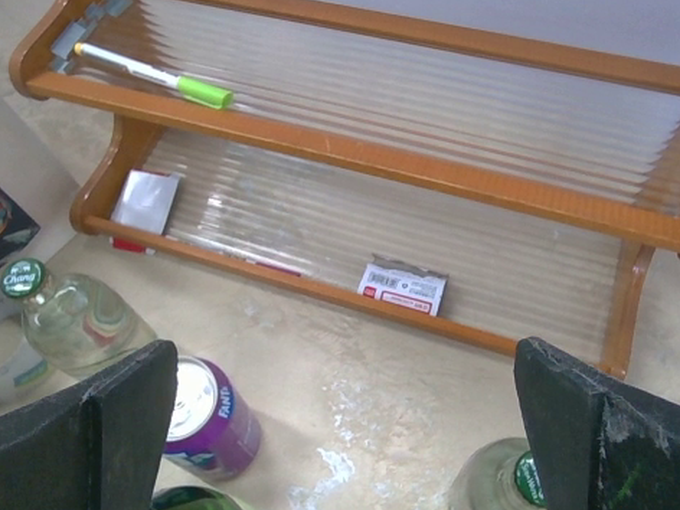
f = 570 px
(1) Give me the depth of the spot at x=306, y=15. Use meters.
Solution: 0.448 meters
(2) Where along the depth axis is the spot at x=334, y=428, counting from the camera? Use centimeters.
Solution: 44.1 centimeters
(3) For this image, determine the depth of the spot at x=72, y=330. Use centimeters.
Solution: 36.3 centimeters
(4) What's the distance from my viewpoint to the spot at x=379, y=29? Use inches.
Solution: 17.0 inches
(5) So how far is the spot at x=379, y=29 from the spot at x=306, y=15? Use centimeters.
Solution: 6.1 centimeters
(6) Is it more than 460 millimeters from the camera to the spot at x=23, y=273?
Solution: no
